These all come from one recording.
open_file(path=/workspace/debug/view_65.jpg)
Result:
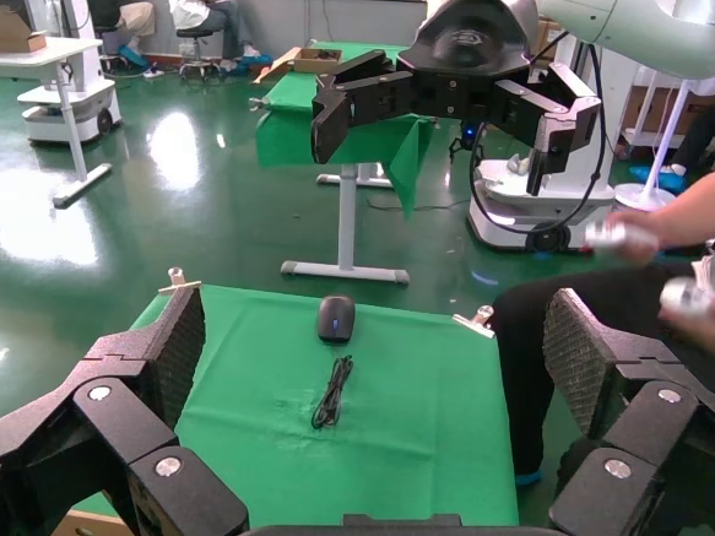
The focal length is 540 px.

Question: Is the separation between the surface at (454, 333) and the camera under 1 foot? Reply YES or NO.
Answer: NO

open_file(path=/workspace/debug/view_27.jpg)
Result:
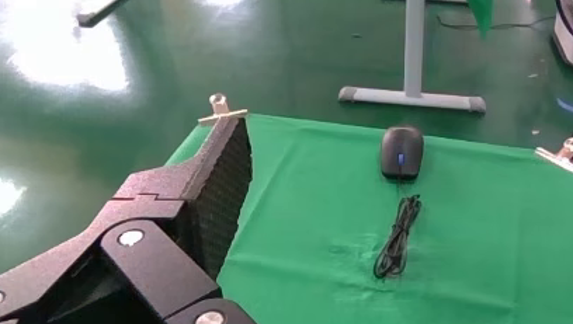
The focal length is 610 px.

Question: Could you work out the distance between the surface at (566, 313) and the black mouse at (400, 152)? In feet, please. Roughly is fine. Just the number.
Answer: 1

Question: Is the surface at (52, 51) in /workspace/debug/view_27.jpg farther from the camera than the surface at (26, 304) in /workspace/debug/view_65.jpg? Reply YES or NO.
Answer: YES

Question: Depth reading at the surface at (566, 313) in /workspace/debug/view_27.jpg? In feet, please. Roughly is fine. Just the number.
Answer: 2

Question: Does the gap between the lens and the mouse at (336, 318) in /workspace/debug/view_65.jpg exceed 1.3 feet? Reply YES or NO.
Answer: YES

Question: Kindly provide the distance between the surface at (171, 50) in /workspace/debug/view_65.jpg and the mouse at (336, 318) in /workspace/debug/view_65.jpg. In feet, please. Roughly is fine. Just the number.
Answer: 17

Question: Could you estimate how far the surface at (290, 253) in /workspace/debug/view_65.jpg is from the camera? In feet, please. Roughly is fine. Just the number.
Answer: 8

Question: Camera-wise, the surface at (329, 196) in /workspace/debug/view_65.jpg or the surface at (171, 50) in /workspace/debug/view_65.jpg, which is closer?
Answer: surface at (329, 196) in /workspace/debug/view_65.jpg

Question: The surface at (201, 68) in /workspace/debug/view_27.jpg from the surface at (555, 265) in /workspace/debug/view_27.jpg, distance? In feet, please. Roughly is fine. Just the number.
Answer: 7

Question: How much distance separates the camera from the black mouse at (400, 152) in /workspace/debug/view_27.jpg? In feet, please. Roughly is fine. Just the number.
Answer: 3

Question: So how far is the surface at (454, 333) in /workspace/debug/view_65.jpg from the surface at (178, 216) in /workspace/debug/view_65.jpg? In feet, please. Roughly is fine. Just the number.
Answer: 7

